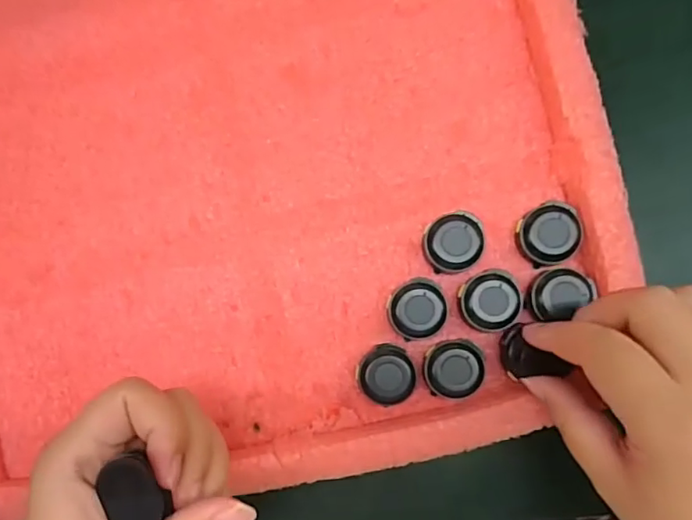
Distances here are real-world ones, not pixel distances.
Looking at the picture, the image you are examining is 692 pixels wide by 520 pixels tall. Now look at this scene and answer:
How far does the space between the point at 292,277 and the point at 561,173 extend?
0.480 feet

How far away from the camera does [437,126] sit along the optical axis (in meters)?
0.303

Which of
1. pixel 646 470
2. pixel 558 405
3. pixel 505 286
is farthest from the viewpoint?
pixel 505 286

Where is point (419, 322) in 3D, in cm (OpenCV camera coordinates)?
(3.6, 3.2, 27.7)

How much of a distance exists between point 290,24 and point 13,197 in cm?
17.8

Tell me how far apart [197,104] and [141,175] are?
0.049 m

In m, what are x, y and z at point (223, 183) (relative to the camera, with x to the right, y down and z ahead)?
(-0.067, -0.040, 0.295)

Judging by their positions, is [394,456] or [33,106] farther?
[33,106]

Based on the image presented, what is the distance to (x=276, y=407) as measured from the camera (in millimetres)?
282

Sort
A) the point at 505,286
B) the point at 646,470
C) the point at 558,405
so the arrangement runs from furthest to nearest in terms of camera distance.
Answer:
the point at 505,286, the point at 558,405, the point at 646,470

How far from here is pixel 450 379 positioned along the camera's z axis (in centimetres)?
27.6

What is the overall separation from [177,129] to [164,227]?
53 mm

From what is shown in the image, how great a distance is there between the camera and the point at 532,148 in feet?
0.991

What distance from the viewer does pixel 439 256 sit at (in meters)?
0.284

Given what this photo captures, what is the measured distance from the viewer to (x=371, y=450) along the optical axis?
26.4cm

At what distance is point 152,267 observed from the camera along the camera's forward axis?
289mm

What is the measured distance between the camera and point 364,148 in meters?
0.301

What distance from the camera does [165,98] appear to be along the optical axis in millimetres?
299

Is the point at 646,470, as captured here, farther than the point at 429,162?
No

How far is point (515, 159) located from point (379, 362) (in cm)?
12.7

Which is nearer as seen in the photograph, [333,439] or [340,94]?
[333,439]

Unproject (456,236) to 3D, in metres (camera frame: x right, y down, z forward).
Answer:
(0.054, -0.010, 0.284)
